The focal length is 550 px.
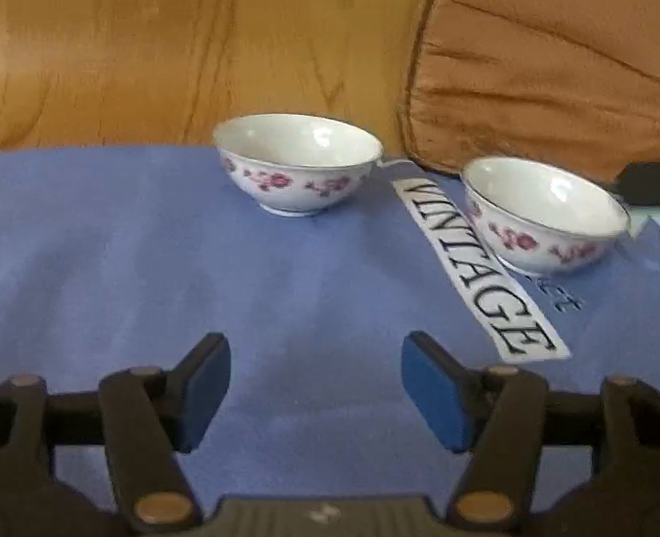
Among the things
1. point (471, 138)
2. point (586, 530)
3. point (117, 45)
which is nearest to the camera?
point (586, 530)

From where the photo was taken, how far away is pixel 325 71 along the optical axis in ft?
1.29

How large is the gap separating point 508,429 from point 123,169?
279mm

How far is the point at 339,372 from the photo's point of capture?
0.19 metres

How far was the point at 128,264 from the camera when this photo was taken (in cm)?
22.8

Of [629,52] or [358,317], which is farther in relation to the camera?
[629,52]

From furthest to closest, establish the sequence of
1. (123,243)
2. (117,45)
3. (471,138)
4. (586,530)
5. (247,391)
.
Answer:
(471,138) > (117,45) > (123,243) > (247,391) > (586,530)

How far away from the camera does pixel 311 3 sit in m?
0.36

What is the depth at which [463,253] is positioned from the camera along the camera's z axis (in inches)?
10.58

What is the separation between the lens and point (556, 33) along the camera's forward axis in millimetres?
387

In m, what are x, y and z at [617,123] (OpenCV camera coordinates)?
(0.262, -0.126, 0.431)

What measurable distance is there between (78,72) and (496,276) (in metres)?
0.32

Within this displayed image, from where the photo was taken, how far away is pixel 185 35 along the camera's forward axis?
0.36 meters

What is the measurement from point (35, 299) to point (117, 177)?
0.371 ft

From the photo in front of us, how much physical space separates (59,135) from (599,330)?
1.168 ft

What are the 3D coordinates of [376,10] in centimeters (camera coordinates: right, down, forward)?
(3.5, -19.2, 37.5)

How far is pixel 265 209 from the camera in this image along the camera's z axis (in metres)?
0.28

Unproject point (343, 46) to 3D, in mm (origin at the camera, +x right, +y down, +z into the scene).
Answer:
(11, -167, 386)

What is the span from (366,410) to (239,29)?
0.983 ft

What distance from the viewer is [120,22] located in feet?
1.12

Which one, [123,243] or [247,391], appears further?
[123,243]

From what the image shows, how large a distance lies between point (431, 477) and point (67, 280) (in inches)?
6.43
